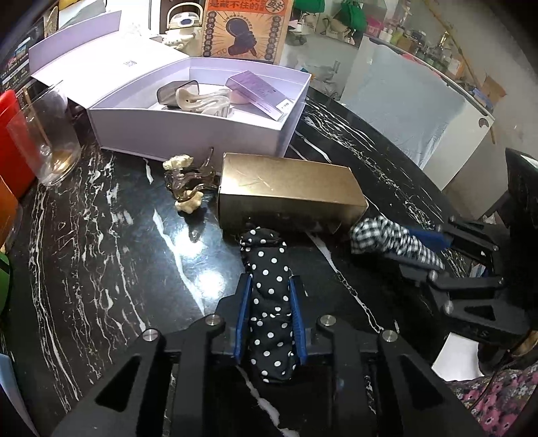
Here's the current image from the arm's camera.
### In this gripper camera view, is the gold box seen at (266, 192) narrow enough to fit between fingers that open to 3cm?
Nope.

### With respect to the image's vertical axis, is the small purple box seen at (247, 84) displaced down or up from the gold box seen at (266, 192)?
Up.

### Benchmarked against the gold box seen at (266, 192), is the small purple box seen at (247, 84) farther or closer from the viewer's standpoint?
Farther.

